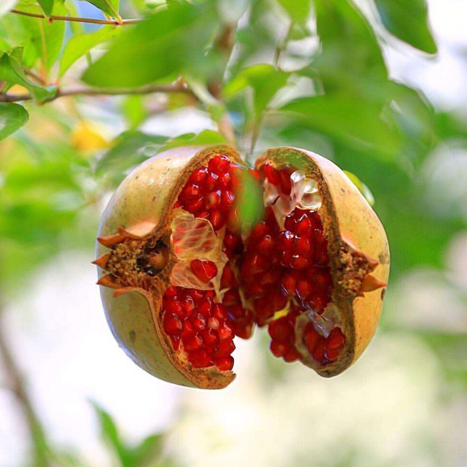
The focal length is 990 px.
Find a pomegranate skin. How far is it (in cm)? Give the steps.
Position in the image: (155, 222)
Endpoints: (96, 264), (388, 252)
Span in the image = sqrt((388 - 96)^2 + (264 - 252)^2) = 292 px
Actual span: about 10.7 cm
Distance = focal length * actual span / span in the image = 990 * 10.7 / 292 = 36.3 cm
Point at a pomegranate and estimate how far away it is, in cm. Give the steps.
Position in the image: (238, 264)
Endpoints: (94, 262), (388, 264)
Span in the image = sqrt((388 - 94)^2 + (264 - 262)^2) = 294 px
Actual span: about 11.4 cm
Distance = focal length * actual span / span in the image = 990 * 11.4 / 294 = 38.4 cm
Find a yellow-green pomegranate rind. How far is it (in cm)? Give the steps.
Position in the image: (138, 304)
Endpoints: (154, 156), (154, 375)
Span in the image = 375 - 156 = 219 px
Actual span: about 7.9 cm
Distance = focal length * actual span / span in the image = 990 * 7.9 / 219 = 35.7 cm
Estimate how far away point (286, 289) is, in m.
0.397
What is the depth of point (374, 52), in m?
0.436
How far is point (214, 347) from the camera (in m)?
0.394
